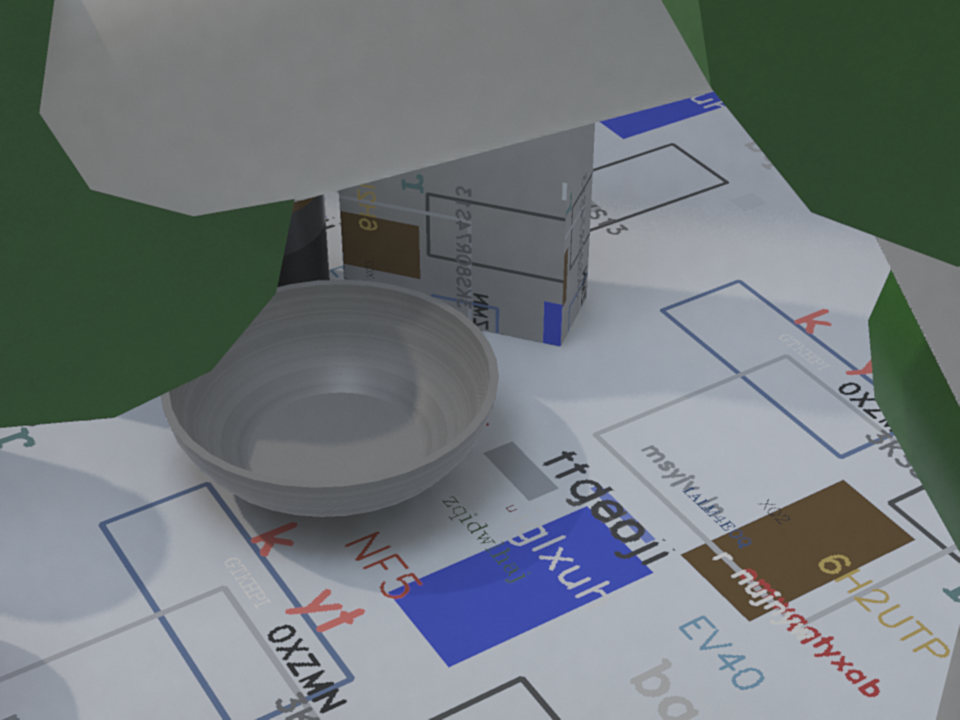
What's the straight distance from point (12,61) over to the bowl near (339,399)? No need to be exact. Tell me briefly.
Close to 0.36m.

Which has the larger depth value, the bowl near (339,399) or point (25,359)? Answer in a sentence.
The bowl near (339,399) is deeper.

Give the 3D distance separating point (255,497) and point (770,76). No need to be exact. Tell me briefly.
About 0.39m, straight-line.

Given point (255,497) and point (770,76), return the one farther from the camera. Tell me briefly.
Probably point (255,497).

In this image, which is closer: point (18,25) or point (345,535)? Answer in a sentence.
Point (18,25) is in front.

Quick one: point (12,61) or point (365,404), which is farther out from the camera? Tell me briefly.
Point (365,404), I'd say.

